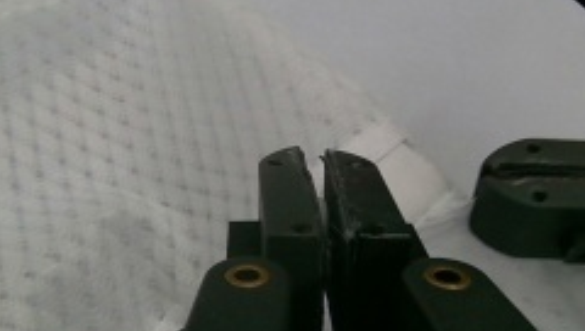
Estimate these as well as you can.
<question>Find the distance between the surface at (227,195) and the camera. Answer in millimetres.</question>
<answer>162 millimeters</answer>
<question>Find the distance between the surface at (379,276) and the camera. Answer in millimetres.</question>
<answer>79 millimeters</answer>
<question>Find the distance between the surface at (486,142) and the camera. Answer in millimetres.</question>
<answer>232 millimeters</answer>
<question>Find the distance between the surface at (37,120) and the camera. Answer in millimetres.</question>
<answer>149 millimeters</answer>
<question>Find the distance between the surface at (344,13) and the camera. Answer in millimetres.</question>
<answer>240 millimeters</answer>
